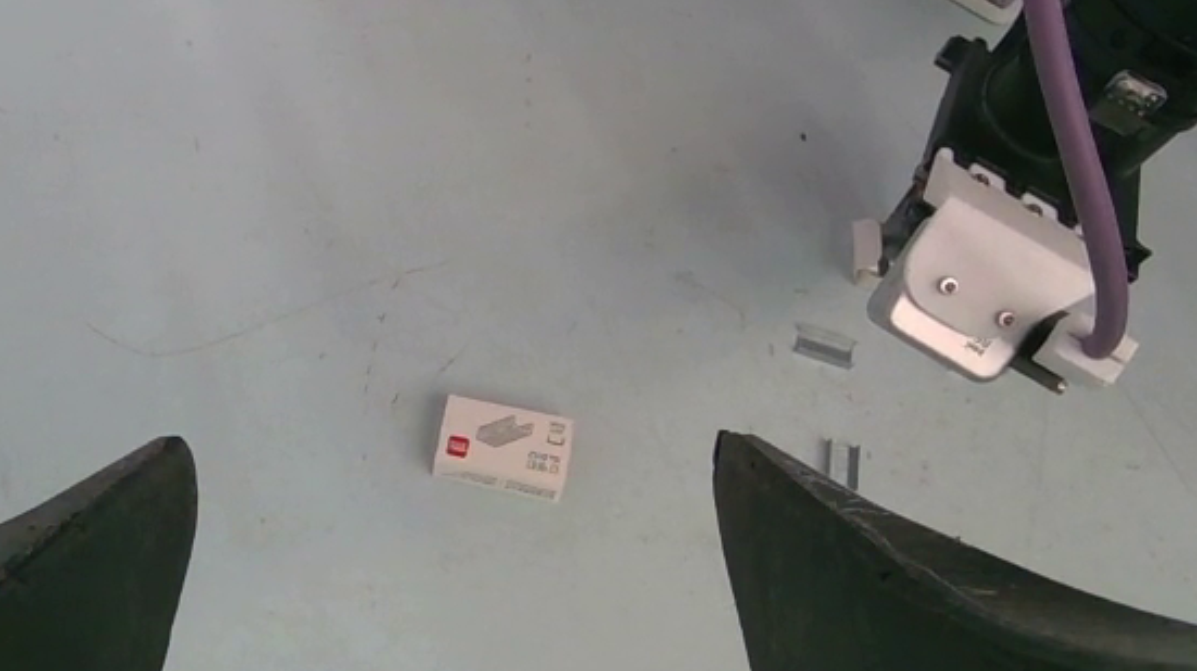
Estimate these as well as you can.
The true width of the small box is 3 cm.
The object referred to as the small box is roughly 6 cm long.
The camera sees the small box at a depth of 39 cm.
